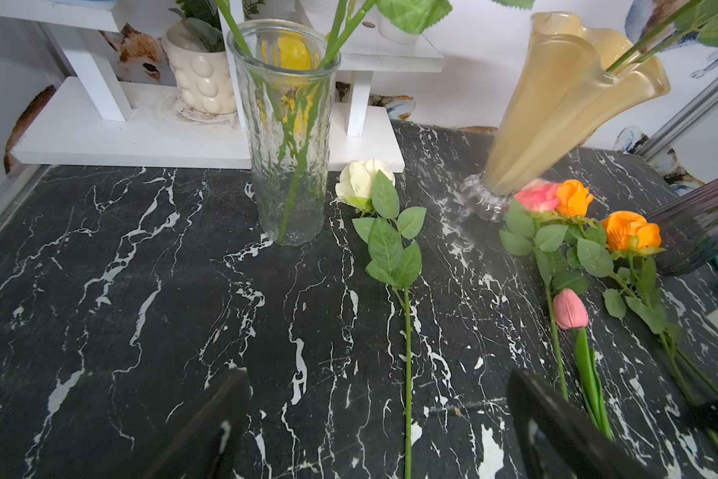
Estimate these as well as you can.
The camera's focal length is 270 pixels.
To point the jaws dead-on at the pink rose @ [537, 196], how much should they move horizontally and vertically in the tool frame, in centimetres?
23.9 centimetres to the right, then 6.2 centimetres down

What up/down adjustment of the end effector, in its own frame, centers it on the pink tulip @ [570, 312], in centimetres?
14.4 centimetres down

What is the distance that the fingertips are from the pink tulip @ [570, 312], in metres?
0.327 metres

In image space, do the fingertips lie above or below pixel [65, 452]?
above

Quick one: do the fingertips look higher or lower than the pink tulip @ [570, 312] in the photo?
lower

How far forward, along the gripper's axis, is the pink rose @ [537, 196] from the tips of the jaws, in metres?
0.330 metres

